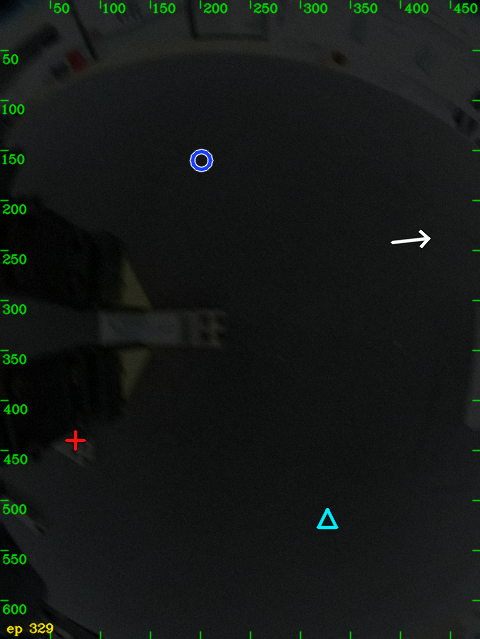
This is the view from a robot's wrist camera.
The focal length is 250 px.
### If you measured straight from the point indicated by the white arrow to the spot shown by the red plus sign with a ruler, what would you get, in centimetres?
22 centimeters

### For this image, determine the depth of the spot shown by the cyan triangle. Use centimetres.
9 centimeters

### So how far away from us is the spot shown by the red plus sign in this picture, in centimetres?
9 centimeters

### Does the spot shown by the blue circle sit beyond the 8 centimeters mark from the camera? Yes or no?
yes

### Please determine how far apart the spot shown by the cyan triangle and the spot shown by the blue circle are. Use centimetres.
20 centimeters

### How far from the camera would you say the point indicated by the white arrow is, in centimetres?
11 centimeters

